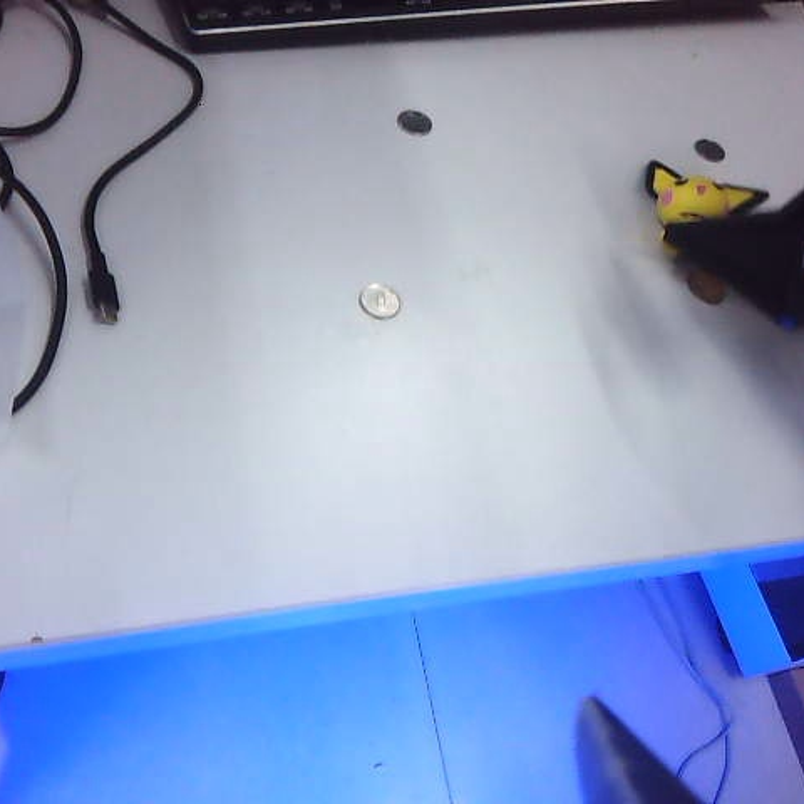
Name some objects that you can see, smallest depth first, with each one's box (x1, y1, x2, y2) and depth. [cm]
black usb cable: [72, 0, 204, 323]; 31.0 cm
silver coin: [358, 283, 400, 320]; 34.3 cm

